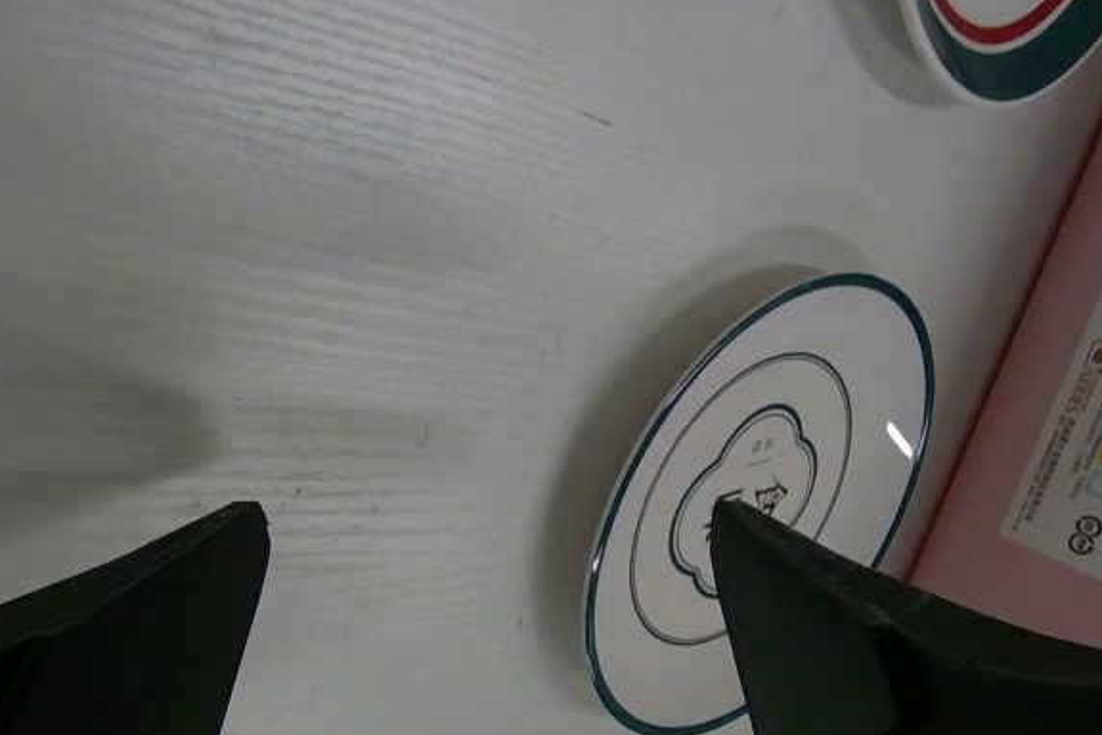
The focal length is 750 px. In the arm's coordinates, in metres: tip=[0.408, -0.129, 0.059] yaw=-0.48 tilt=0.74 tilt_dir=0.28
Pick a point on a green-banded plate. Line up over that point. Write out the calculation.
Green-banded plate: pixel (1022, 25)
Spot straight below the gripper: (392, 446)
Gap right in the picture ≈ 0.235 m
Gap up in the picture ≈ 0.101 m
Picture right, in the arm's axes = (cos(yaw), sin(yaw)) = (cos(-0.48), sin(-0.48)) = (0.887, -0.462)
Picture up, in the arm's axes = (-sin(yaw), cos(yaw)) = (0.462, 0.887)
Move = gap right × picture right + gap up × picture up = 0.235 × (0.887, -0.462) + 0.101 × (0.462, 0.887) = (0.255, -0.019) m
Target = tip + move = (0.408, -0.129) + (0.255, -0.019) = (0.663, -0.148) m
Distance to move = √(0.255² + (-0.019)²) = 0.256 m
Lined up to begin with (within 0.02 m)? 0.256 ≥ 0.02, so no
